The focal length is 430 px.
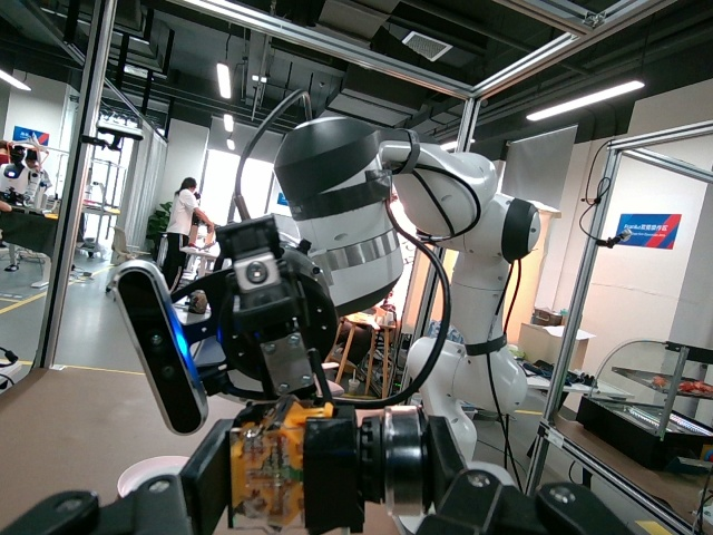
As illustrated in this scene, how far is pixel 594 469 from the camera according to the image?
1460 millimetres

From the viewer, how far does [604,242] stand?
66.46 inches

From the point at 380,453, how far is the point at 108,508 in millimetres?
75

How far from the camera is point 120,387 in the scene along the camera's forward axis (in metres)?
1.193

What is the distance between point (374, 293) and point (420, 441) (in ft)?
0.835

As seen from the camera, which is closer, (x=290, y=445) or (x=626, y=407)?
(x=290, y=445)

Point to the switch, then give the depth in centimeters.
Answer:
(266, 474), 13.0 centimeters

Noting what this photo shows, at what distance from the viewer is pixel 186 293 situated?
0.942 ft

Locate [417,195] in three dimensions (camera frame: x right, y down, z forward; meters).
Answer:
(0.087, -0.116, 0.656)

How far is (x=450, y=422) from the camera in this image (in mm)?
864

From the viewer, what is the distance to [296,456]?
131 millimetres

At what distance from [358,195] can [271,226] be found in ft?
0.493

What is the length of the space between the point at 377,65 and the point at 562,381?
1.390 m

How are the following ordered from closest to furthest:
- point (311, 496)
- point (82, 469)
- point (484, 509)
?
point (484, 509) → point (311, 496) → point (82, 469)

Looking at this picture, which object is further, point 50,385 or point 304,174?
point 50,385

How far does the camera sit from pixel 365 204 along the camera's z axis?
381mm

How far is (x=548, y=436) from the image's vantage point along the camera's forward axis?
171.5 cm

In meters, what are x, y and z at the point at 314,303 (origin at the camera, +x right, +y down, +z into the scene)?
(-0.027, 0.018, 0.255)
